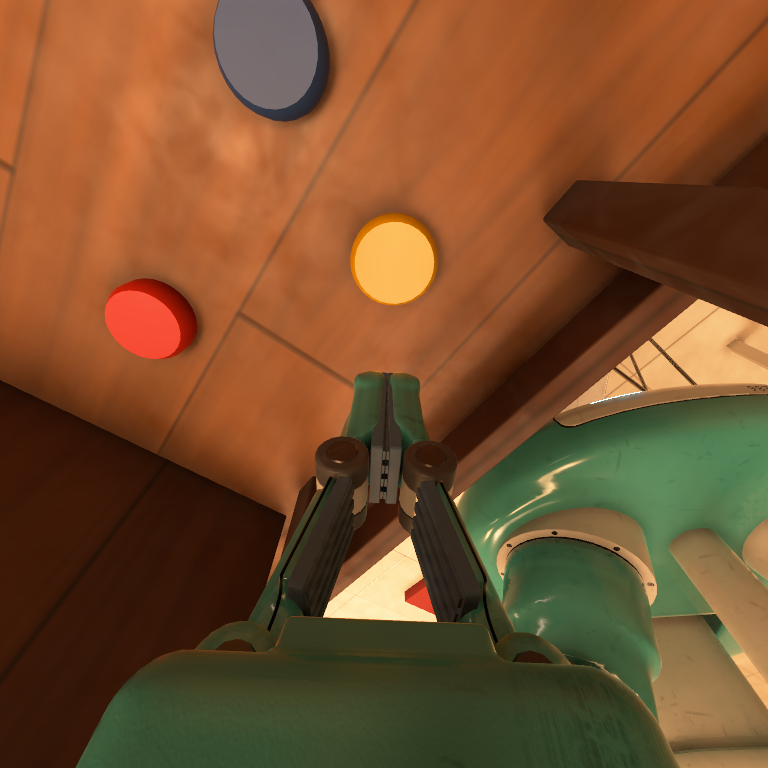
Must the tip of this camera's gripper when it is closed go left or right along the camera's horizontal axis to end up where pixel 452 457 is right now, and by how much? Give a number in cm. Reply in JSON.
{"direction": "right", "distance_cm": 1.8}

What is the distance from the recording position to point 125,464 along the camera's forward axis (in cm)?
27.2

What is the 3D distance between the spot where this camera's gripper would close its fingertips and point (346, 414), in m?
0.139

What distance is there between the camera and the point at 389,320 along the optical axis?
0.768 ft

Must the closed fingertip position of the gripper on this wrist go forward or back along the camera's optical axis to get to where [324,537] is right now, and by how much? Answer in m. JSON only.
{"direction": "back", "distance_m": 0.058}

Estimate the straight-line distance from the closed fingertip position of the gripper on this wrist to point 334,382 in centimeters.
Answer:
12.8

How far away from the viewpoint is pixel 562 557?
0.352m

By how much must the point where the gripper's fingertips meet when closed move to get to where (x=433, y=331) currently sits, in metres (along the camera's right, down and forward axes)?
(0.032, -0.047, 0.102)

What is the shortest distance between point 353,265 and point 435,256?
1.80 inches

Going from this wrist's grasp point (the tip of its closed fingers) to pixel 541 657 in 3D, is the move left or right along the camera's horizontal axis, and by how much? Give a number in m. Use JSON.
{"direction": "right", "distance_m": 0.025}

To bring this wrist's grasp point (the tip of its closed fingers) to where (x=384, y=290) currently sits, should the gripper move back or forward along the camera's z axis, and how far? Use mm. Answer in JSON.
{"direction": "forward", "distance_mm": 73}

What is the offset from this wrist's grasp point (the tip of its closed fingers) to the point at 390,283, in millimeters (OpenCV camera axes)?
(3, -70, 70)

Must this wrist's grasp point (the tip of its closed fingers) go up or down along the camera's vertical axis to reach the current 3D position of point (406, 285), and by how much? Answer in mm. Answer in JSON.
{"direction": "up", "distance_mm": 69}

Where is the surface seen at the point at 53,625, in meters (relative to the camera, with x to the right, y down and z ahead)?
(-0.173, 0.127, 0.191)

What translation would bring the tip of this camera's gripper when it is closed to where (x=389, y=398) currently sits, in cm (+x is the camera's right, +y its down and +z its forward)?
(0.1, -0.8, -1.0)

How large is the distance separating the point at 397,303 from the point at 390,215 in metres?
0.047

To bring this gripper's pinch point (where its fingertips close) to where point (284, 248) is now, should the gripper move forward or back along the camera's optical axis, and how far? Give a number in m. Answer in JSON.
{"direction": "forward", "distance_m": 0.077}

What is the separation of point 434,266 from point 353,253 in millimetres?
46

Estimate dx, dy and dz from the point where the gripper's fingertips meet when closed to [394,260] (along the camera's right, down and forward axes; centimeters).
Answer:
(0.5, -8.1, 6.4)

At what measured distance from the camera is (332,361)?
25.0 centimetres
